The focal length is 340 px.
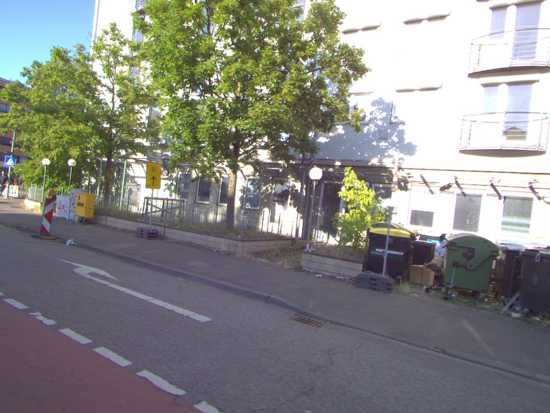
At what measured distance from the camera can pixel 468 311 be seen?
22.5 feet

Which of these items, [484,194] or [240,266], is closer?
[240,266]

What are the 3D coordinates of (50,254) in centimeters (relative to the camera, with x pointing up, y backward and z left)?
(-111, -804, 541)

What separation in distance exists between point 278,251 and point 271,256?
1.79 meters

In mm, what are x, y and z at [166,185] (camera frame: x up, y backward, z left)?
(1198, -20161, 6495)

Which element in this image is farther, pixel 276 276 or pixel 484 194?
pixel 484 194

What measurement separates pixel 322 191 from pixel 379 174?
2962mm

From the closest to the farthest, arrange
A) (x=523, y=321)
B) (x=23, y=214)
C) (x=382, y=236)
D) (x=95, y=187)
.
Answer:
(x=523, y=321) → (x=382, y=236) → (x=23, y=214) → (x=95, y=187)

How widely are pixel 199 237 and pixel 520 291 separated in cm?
877

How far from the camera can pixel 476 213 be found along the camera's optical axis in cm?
1271

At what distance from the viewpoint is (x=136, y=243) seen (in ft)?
35.7

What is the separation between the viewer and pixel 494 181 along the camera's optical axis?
11.4 metres

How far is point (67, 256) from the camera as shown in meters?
8.16

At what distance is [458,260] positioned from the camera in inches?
311

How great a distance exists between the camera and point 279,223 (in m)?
13.2

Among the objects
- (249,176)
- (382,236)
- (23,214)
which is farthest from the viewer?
(23,214)

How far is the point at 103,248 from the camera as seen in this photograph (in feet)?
30.9

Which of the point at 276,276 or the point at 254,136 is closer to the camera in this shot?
the point at 276,276

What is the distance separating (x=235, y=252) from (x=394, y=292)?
4.82 metres

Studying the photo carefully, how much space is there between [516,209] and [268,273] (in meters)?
9.53

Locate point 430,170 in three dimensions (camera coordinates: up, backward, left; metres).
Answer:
(1.36, -13.43, -6.09)

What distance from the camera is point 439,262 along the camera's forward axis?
891 cm

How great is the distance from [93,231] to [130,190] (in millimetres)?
6006
